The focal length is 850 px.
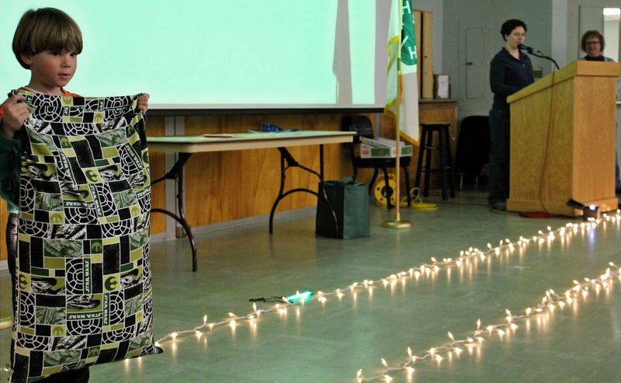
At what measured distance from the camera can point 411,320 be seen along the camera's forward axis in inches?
141

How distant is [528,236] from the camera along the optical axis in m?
5.80

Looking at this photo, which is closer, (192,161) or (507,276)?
(507,276)

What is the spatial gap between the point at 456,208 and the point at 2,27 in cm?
435

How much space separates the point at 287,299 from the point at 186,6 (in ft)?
8.27

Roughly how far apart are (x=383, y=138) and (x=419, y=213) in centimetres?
90

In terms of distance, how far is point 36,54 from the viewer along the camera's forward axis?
2084 mm

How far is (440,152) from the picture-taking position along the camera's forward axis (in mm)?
8242

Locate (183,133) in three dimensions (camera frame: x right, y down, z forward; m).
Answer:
(-0.88, -0.40, 5.87)

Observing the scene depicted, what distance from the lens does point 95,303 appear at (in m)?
2.00

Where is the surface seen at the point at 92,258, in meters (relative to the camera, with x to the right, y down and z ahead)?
(-0.51, 0.16, 2.00)

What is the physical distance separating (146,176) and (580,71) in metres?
5.02

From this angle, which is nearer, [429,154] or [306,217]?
[306,217]

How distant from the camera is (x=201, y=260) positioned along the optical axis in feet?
16.5

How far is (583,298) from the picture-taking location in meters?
3.96

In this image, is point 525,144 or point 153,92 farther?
point 525,144

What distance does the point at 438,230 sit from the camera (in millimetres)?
6184

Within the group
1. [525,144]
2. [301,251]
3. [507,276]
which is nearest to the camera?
[507,276]

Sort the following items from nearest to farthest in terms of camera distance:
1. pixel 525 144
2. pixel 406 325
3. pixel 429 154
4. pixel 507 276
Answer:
pixel 406 325 < pixel 507 276 < pixel 525 144 < pixel 429 154

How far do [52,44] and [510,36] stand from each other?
5.46 metres

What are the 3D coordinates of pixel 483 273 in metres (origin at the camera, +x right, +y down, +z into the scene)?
(0.94, 0.45, 4.58)

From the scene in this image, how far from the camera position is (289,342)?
3.27 m

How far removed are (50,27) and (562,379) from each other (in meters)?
1.92
